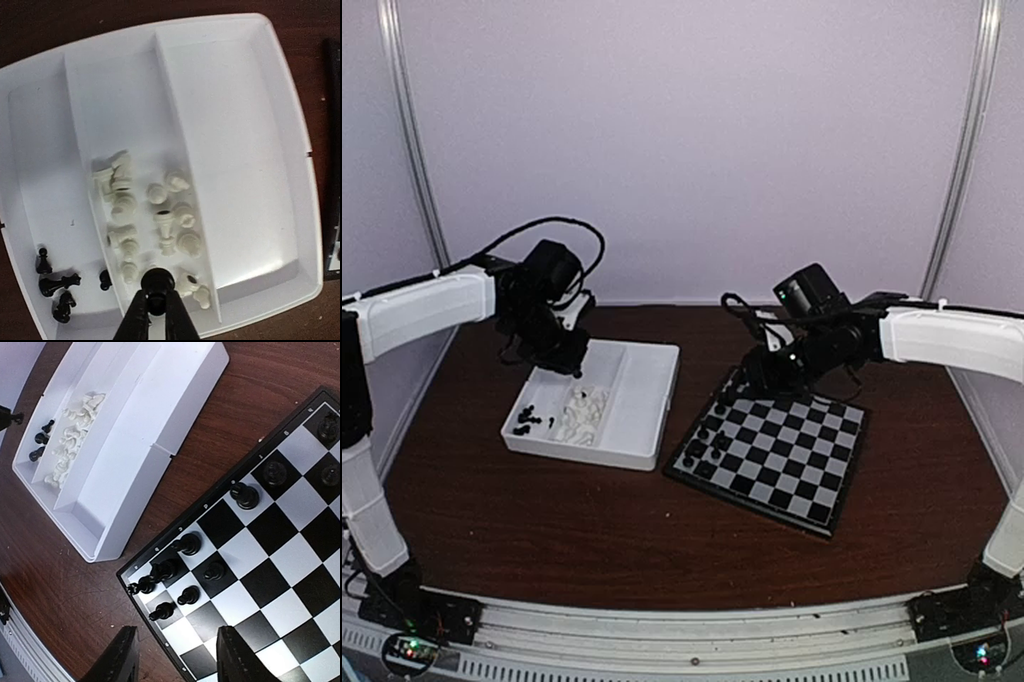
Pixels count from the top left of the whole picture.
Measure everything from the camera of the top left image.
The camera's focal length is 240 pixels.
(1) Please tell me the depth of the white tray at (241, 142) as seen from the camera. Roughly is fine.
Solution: 8 inches
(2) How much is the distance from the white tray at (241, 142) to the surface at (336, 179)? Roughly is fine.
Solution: 5 inches
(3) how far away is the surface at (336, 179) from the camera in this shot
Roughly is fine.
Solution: 8 inches
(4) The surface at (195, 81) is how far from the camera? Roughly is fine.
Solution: 8 inches
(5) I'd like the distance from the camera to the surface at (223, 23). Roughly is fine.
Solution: 7 inches
